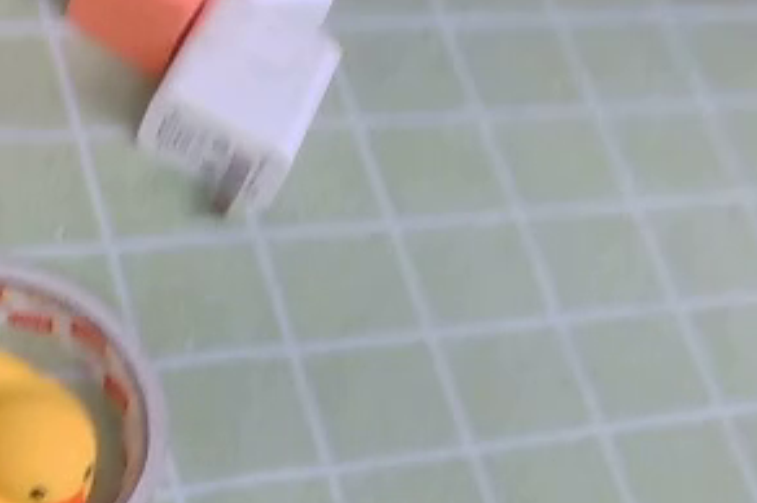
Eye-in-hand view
- Is the strip of image to the left of the yellow duck narrower than the strip to its right?
- Yes
- After rotating the picture a whole turn, is the small white block at (232,107) on the left or right of the yellow duck?
- Right
